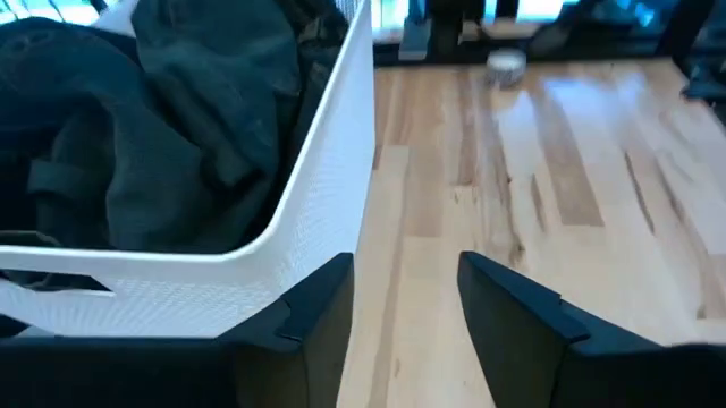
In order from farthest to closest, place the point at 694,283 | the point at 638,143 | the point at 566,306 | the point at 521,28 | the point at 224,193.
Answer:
the point at 521,28
the point at 638,143
the point at 694,283
the point at 224,193
the point at 566,306

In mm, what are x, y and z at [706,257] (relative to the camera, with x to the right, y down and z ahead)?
(362, 53, 387)

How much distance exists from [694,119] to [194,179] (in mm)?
688

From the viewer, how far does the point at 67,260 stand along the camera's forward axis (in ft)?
0.615

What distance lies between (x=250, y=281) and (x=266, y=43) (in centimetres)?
24.4

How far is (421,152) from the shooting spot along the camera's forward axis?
55.9cm

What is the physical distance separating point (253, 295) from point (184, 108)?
0.511 ft

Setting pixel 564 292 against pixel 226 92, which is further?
pixel 564 292

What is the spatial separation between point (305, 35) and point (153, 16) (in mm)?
138

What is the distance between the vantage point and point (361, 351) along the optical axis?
36.2cm

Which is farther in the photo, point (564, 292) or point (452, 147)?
point (452, 147)

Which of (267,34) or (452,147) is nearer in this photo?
(267,34)

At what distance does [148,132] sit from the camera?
0.745ft

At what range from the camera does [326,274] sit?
0.085 m

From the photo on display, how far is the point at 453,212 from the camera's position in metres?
0.469

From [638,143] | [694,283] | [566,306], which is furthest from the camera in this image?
[638,143]

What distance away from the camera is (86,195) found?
23.8cm

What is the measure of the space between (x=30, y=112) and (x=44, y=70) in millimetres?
29

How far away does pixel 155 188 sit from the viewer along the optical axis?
227 millimetres

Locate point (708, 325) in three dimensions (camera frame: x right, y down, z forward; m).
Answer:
(0.320, 0.111, 0.340)

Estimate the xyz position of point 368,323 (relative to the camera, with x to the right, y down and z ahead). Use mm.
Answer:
(2, 120, 381)

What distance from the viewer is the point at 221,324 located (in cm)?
22.7

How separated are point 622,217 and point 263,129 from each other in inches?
16.51
